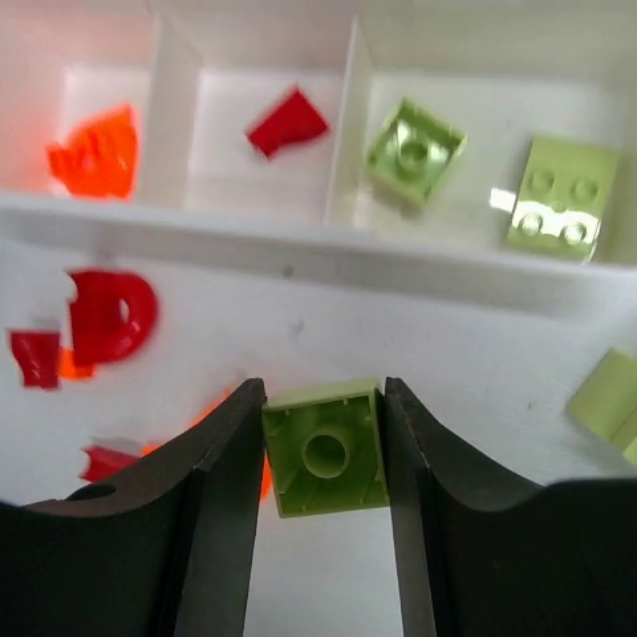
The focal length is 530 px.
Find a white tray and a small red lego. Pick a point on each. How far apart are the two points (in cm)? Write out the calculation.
White tray: at (605, 72), depth ≈ 20.8 cm
Small red lego: at (293, 120), depth ≈ 22.7 cm
Offset in the image plane ≈ 12.7 cm
Depth offset = 22.7 − 20.8 = 1.9 cm
Total distance = √(offset in the image plane² + depth offset²) = √(12.7² + 1.9²) = 12.8 cm
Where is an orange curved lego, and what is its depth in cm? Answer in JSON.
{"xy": [96, 165], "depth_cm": 25.2}
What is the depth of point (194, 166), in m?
0.26
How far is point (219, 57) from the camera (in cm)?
24.5
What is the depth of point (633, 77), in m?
0.20
